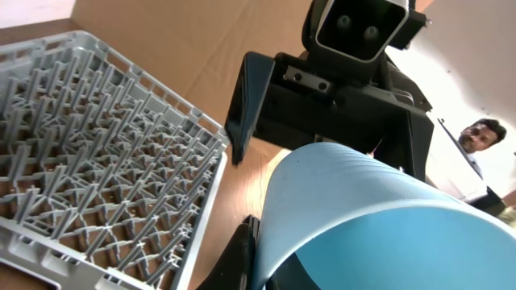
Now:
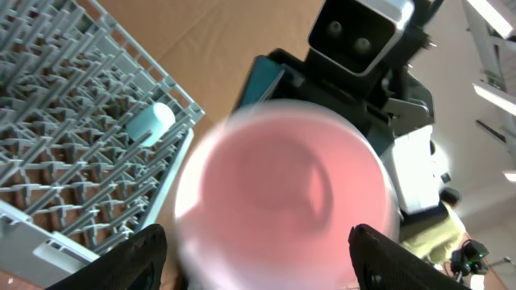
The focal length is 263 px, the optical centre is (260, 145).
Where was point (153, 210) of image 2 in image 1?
[197, 235]
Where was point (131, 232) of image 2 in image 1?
[179, 259]
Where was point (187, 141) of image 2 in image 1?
[222, 164]
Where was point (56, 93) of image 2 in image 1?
[100, 143]
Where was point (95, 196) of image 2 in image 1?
[142, 229]
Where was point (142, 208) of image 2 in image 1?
[186, 235]
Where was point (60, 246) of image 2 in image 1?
[118, 280]
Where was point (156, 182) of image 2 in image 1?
[196, 208]
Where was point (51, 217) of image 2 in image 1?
[109, 254]
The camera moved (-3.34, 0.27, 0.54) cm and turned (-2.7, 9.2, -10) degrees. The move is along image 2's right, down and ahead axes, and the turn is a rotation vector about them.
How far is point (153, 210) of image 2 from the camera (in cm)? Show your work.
Same point in image 1: (197, 235)
Lens distortion: small
Corrected for the turn = (197, 235) rotated by (2.7, -9.2, 10) degrees = (137, 210)
Disparity in x = 137 − 153 = -16 px
Pixels from centre = 137 − 260 = -123 px
Depth = (focal length × move right − pixels from centre × move ahead) / disparity = (263 × (-3.34) − (-123) × 0.54) / (-16) = (-878.42 − (-66.42)) / (-16) = -812 / (-16) = 50.8 cm
